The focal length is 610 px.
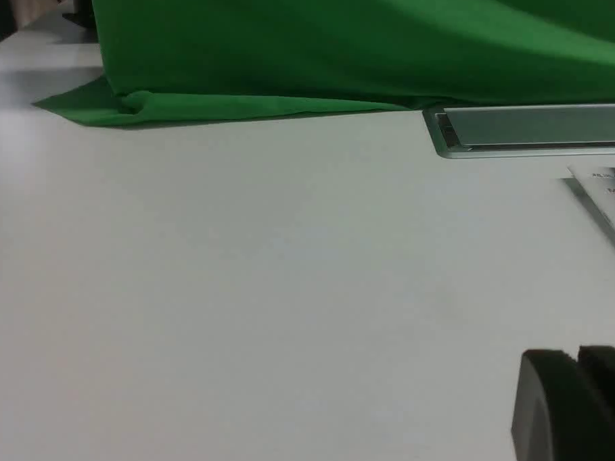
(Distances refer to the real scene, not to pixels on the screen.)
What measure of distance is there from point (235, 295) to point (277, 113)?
10.56 inches

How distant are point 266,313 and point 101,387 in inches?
3.81

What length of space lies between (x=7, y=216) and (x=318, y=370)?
11.42 inches

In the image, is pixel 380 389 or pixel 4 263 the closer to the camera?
pixel 380 389

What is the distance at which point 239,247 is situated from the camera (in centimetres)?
42.3

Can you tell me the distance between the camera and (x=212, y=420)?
0.30 metres

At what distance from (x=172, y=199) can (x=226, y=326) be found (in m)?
0.16

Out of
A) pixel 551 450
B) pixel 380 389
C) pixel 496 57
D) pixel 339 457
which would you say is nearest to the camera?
pixel 551 450

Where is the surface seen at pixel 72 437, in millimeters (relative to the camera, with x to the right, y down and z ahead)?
(-111, 99, 297)

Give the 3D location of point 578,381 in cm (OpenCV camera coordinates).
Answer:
(4.5, 2.5, 9.9)

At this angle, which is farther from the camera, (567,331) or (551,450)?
(567,331)

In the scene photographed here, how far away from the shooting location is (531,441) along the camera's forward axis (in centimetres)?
10.4

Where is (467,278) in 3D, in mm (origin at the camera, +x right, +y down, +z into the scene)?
(100, 30, 377)

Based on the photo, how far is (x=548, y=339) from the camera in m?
0.33

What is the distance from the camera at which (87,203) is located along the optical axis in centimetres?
48.5

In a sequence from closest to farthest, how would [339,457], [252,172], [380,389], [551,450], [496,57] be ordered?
[551,450], [339,457], [380,389], [252,172], [496,57]

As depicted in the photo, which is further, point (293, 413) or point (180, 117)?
point (180, 117)

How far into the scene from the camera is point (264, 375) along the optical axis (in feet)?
1.05

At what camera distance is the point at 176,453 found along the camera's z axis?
0.934ft

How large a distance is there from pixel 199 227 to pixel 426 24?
27.8 cm

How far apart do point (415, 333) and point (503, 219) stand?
13.9 cm

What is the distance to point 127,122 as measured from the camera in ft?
1.99

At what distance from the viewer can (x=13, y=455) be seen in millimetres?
291
